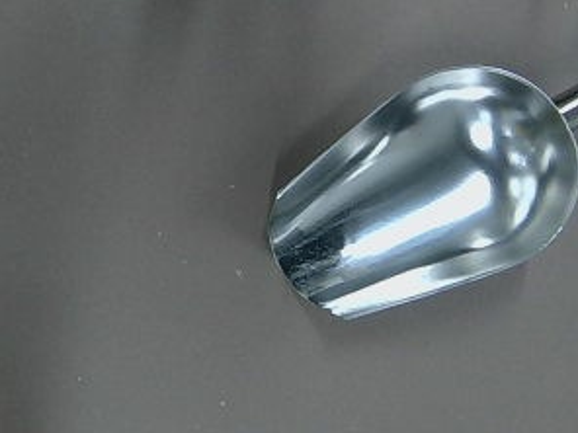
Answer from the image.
**Question:** Measure how far the surface at x=512, y=238 and the surface at x=537, y=78 are from each other. Answer in millimetres. A rough figure will do.
**Answer:** 95mm

**Question:** What depth does the camera see the surface at x=473, y=170 at? Answer in millimetres. A rough figure will do.
**Answer:** 454mm

**Question:** depth from camera for the surface at x=270, y=215
Answer in millimetres. A rough figure will do.
**Answer:** 458mm

**Question:** How far is it from the surface at x=473, y=170 over to the surface at x=332, y=291? Answer in millimetres. A rough figure will do.
**Answer:** 90mm

